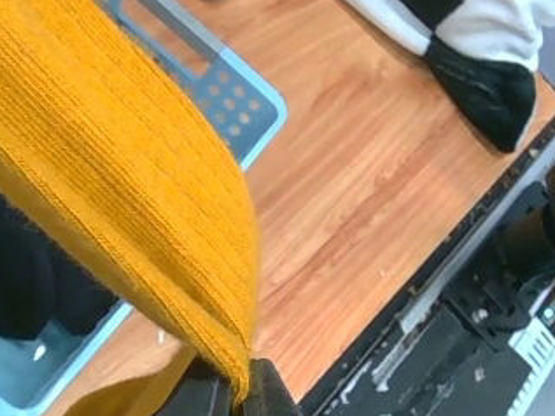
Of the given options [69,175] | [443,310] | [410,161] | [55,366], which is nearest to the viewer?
[69,175]

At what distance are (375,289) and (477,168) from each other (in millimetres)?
197

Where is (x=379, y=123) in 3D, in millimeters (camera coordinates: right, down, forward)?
(91, -75, 702)

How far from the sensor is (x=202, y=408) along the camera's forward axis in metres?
0.106

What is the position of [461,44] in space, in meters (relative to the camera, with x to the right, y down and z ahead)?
(0.173, -0.154, 0.744)

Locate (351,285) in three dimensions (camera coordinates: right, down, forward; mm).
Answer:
(57, 63, 602)

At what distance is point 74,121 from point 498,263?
2.009 feet

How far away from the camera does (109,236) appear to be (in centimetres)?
11.6

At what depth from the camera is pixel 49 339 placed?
460 mm

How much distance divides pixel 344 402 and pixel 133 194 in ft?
1.520

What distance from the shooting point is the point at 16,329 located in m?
0.444

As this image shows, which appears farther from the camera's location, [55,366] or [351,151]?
[351,151]

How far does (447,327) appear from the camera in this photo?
24.83 inches

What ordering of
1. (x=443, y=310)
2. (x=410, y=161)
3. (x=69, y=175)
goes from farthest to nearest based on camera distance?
(x=410, y=161), (x=443, y=310), (x=69, y=175)

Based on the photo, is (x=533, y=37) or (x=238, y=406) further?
(x=533, y=37)

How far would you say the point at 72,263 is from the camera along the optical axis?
0.442 metres

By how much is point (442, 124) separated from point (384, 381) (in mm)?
280

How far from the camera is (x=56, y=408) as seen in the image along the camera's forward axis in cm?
44.9

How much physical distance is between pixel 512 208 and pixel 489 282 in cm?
10.3

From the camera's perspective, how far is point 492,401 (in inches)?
24.22

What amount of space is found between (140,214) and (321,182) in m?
0.520

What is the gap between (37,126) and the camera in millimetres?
108

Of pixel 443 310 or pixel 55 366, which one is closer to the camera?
pixel 55 366
